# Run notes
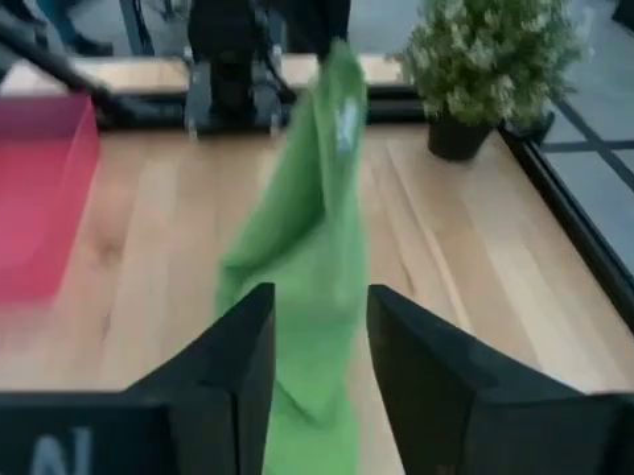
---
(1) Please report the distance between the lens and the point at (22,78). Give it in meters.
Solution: 0.583m
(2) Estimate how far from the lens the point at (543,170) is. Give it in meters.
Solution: 0.544m
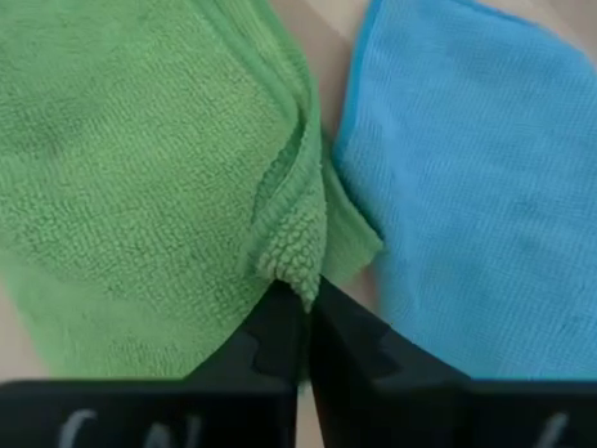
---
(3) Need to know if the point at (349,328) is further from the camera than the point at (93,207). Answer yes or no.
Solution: No
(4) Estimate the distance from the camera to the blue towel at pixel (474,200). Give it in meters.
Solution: 0.171m
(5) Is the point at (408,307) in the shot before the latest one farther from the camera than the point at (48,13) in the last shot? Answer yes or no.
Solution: No
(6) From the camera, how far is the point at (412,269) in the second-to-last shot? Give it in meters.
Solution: 0.452m
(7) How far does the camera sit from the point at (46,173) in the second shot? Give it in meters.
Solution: 0.164m
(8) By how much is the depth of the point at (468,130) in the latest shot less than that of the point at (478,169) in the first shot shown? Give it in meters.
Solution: 0.389m
